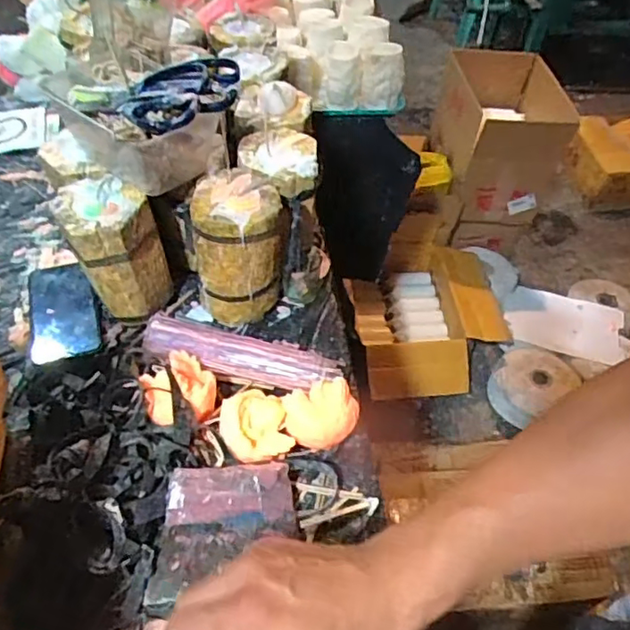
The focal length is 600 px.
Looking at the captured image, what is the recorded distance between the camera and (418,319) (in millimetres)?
1562

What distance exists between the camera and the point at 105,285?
62.7 centimetres

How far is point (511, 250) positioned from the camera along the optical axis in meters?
1.770

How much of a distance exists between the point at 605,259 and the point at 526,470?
1.737 meters

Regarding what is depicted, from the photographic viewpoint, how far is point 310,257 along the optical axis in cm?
71.6

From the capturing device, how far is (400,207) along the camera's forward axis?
116.9 centimetres

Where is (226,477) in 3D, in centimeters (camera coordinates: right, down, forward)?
(-7.8, 14.2, 52.1)

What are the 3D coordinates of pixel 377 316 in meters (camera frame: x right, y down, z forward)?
(0.161, 0.003, 1.550)

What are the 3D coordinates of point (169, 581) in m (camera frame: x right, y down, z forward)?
(-0.117, 0.214, 0.478)

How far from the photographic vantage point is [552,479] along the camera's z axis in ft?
1.118

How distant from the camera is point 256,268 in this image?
630 mm

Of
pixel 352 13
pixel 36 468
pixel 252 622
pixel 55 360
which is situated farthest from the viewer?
pixel 352 13

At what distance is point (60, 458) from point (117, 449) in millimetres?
46

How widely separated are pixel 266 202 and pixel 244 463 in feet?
0.840

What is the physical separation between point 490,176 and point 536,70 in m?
0.392

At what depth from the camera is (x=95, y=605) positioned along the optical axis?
1.581ft

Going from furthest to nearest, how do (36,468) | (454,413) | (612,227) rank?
(612,227)
(454,413)
(36,468)

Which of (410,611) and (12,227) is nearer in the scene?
(410,611)

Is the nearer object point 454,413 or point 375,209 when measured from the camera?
point 375,209

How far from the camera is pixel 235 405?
57.2 cm

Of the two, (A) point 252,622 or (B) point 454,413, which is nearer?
(A) point 252,622

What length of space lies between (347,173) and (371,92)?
15.9 centimetres

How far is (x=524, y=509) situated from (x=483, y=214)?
55.19 inches
